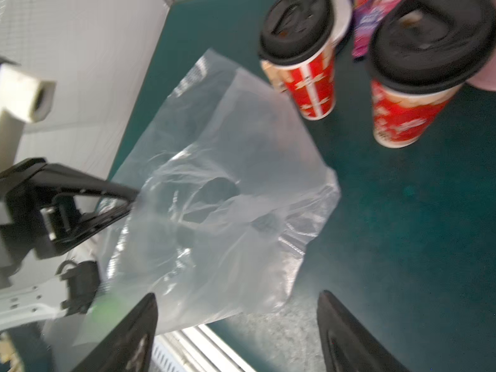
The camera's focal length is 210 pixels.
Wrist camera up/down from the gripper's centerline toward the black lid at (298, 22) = up
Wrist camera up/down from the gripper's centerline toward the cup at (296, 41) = up
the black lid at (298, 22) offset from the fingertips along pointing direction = 0.225 m
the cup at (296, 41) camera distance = 0.232 m
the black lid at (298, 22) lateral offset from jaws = right: 0.070 m
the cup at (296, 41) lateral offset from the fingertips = right: 0.066 m
